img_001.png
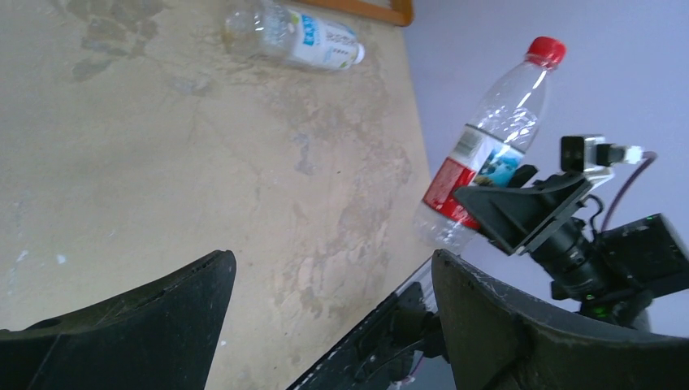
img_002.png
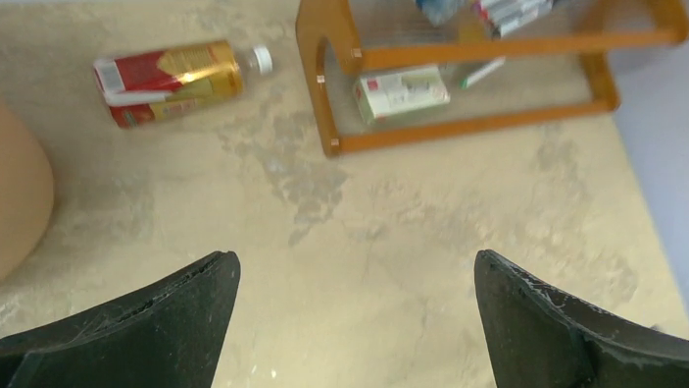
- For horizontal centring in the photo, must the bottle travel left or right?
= right
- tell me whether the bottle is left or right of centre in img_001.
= right
